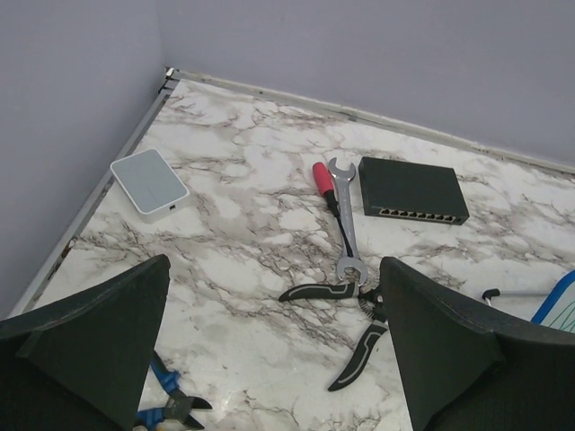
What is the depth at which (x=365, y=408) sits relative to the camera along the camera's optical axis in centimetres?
37.6

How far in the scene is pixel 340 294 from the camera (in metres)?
0.438

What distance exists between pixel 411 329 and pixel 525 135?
0.707 meters

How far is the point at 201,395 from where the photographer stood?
1.174ft

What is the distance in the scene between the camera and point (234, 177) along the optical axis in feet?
1.731

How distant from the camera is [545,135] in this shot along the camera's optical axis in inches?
25.59

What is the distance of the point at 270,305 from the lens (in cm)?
42.4

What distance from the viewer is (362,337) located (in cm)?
41.2

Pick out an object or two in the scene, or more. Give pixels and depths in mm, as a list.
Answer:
- wrench (346, 220): 505 mm

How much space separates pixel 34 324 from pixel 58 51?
0.426 meters

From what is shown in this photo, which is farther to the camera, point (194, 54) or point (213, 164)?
point (194, 54)

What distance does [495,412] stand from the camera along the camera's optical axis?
0.069 m

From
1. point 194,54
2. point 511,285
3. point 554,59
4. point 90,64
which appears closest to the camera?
point 90,64

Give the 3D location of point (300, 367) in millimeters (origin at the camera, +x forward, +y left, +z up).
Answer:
(389, -11, -164)

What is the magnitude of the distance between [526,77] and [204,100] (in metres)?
0.539

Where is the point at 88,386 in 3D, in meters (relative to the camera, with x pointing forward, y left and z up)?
(0.089, 0.052, -0.043)
